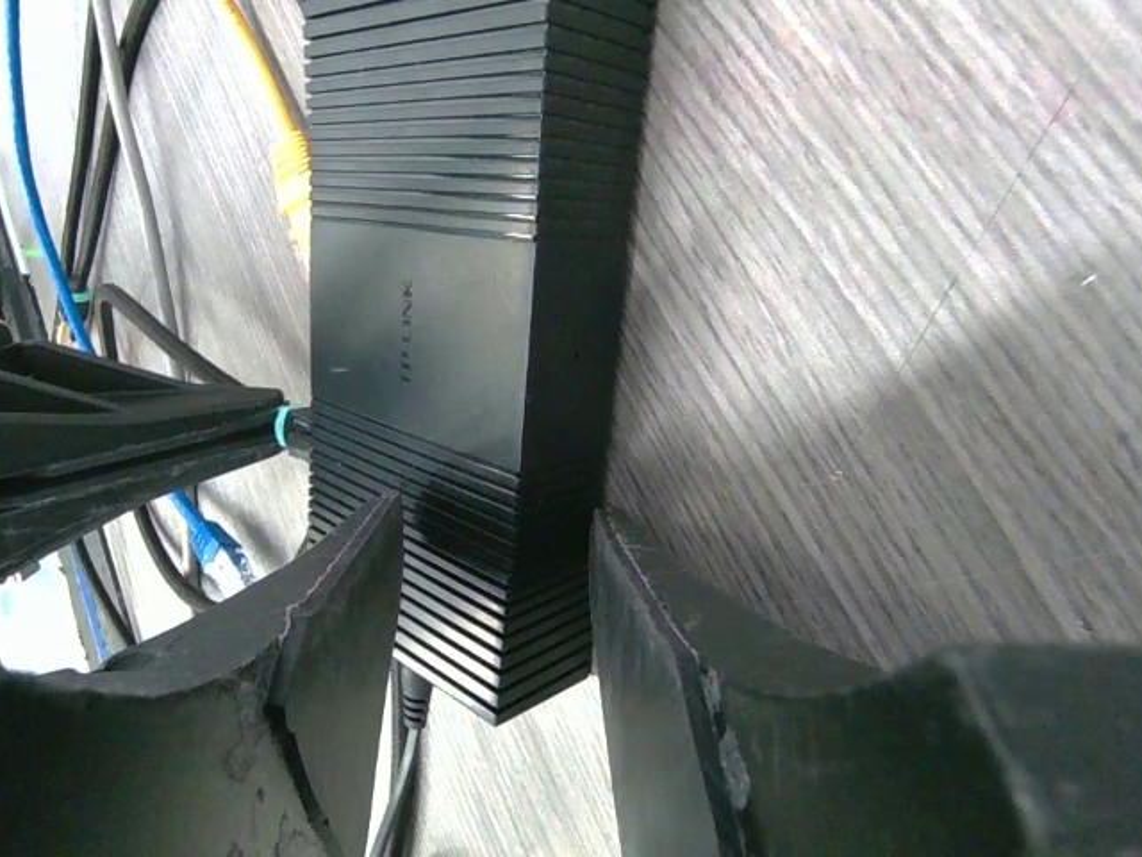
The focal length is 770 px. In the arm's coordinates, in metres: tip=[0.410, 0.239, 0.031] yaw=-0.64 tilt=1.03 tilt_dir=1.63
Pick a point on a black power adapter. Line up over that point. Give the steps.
Black power adapter: pixel (473, 93)
Spot straight below the gripper: (486, 518)
Error right in the image ≈ 0.005 m
Error up in the image ≈ 0.076 m
Image right, in the arm's axes = (cos(yaw), sin(yaw)) = (cos(-0.64), sin(-0.64)) = (0.802, -0.597)
Image up, in the arm's axes = (-sin(yaw), cos(yaw)) = (0.597, 0.802)
Move = error right × image right + error up × image up = 0.005 × (0.802, -0.597) + 0.076 × (0.597, 0.802) = (0.049, 0.058) m
Target = tip + move = (0.410, 0.239) + (0.049, 0.058) = (0.459, 0.297) m
Length of the move = √(0.049² + 0.058²) = 0.076 m
Already lined up (within 0.02 m)? 0.076 ≥ 0.02, so no
